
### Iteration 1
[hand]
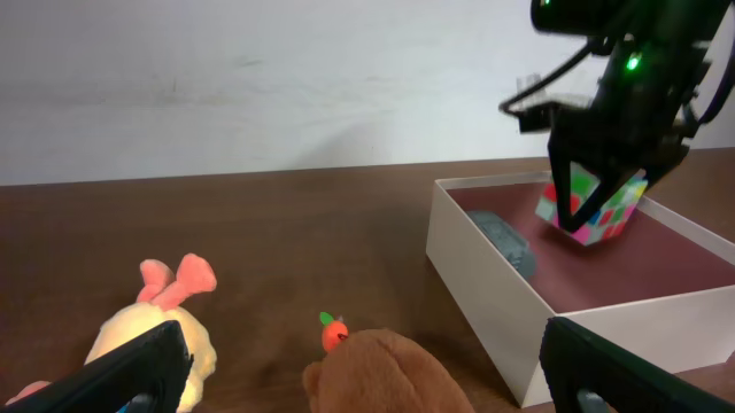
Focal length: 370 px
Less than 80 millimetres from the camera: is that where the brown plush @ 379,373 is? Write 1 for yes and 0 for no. 0
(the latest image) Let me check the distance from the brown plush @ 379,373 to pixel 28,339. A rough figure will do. 314 millimetres

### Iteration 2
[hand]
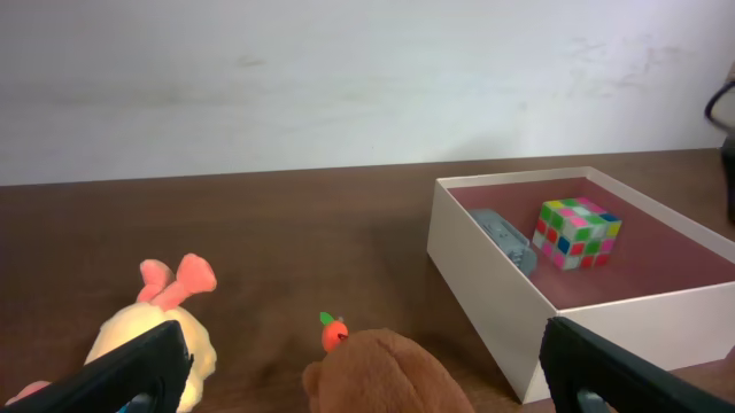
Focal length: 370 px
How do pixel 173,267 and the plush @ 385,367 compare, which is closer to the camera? the plush @ 385,367
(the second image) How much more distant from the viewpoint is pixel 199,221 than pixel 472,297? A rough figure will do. 144 millimetres
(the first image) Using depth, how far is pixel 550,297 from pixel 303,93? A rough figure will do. 434 millimetres

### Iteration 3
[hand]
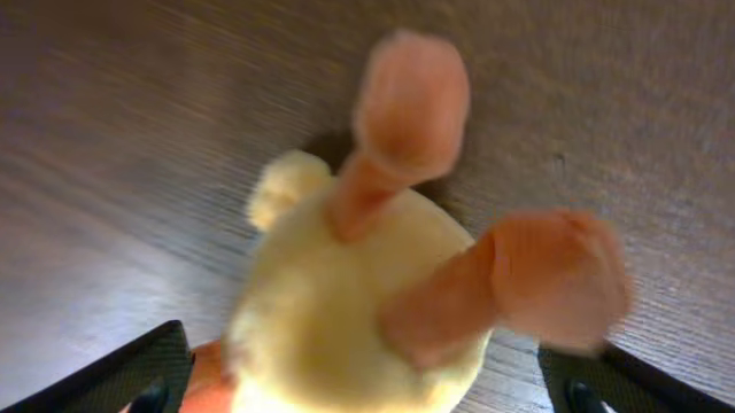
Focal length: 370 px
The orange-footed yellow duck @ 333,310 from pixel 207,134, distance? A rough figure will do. 96 millimetres
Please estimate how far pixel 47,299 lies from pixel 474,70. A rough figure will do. 213 millimetres
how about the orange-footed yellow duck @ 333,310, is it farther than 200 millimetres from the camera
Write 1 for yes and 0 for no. 0
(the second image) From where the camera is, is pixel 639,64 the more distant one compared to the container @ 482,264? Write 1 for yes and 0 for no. 1
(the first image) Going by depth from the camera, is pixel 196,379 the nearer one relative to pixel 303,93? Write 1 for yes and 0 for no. 1
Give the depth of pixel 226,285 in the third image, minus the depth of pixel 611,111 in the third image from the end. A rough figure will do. -125 millimetres
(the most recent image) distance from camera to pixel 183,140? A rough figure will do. 148 millimetres
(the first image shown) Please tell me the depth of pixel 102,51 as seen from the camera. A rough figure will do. 494 millimetres
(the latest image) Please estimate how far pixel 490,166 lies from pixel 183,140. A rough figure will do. 120 millimetres
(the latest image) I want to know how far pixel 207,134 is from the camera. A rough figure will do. 146 millimetres
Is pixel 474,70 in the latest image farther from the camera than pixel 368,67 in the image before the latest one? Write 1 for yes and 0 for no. 0
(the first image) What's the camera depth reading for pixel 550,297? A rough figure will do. 367 millimetres
